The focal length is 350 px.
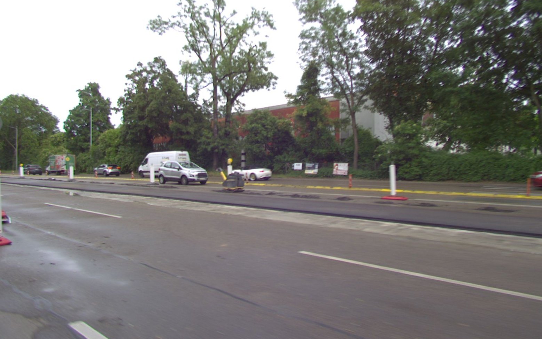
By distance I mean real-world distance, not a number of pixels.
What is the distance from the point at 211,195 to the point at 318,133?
15082 millimetres

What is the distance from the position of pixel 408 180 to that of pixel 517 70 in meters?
8.42

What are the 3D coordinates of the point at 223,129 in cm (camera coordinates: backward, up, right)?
(-3449, 384, -474)

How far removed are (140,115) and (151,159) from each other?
556 cm

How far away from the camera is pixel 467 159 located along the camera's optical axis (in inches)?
824

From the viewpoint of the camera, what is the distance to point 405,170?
22763mm

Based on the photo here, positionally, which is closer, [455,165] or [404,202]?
[404,202]

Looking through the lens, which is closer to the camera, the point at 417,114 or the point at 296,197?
the point at 296,197

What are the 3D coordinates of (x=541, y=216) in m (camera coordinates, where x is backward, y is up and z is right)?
(-8.79, -1.11, 6.58)

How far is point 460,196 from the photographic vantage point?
14296 millimetres

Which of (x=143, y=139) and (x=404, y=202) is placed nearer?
(x=404, y=202)

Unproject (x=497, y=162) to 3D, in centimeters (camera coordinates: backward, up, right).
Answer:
(-2006, 42, 1270)

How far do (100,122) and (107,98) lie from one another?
4.60 meters

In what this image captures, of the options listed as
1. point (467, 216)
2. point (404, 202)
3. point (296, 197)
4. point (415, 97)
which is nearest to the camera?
point (467, 216)

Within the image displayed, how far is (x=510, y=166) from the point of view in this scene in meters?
20.0

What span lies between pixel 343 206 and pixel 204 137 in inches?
1177

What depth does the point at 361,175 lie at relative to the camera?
82.9 ft

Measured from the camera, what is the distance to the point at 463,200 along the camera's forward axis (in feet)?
40.7

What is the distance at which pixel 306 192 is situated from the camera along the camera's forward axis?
1646 centimetres

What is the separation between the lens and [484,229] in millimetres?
7610

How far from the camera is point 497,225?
781 centimetres

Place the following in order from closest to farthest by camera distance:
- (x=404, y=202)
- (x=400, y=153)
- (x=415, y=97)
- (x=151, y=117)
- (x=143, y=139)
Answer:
(x=404, y=202) → (x=400, y=153) → (x=415, y=97) → (x=151, y=117) → (x=143, y=139)

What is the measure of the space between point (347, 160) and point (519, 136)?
11451 mm
